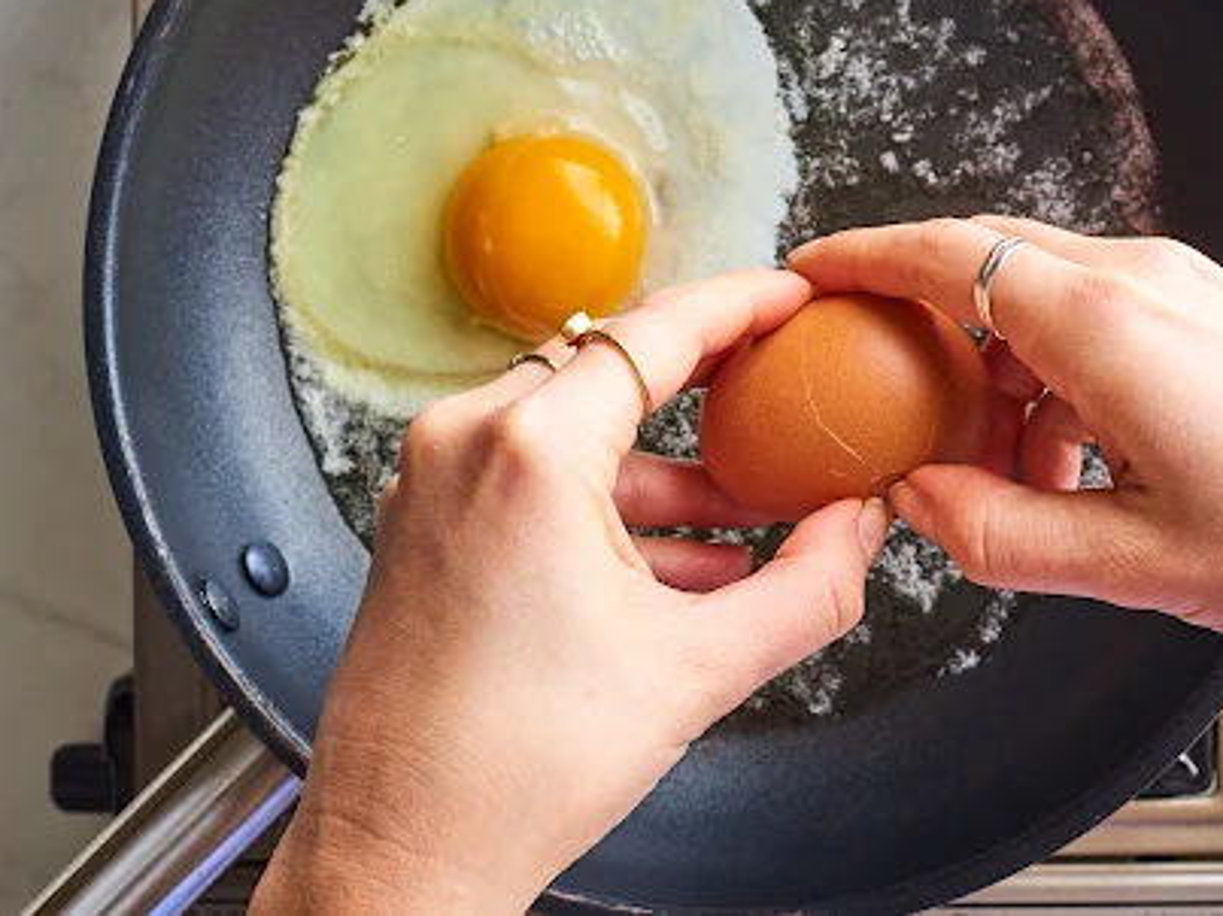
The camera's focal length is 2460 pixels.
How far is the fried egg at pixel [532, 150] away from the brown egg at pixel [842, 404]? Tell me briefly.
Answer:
About 12.6 centimeters, straight-line.
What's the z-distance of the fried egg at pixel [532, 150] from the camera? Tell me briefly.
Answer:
Maybe 56.1 centimeters.
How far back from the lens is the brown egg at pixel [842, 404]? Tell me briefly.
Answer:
I'd say 46.9 centimeters.
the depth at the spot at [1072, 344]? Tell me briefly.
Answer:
I'd say 43.8 centimeters.
